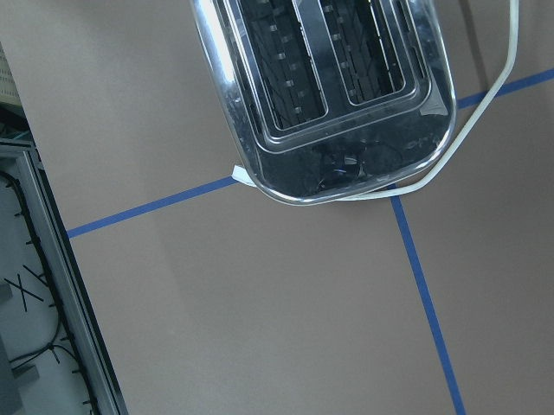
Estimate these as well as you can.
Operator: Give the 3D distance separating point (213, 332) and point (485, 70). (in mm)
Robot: 424 millimetres.
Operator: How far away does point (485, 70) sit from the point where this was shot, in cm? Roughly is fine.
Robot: 42 centimetres.
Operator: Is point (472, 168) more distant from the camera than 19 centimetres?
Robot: Yes.
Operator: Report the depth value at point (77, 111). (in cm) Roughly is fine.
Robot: 49 centimetres.
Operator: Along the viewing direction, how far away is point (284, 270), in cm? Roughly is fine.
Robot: 47 centimetres.
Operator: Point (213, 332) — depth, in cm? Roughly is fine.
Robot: 49 centimetres.
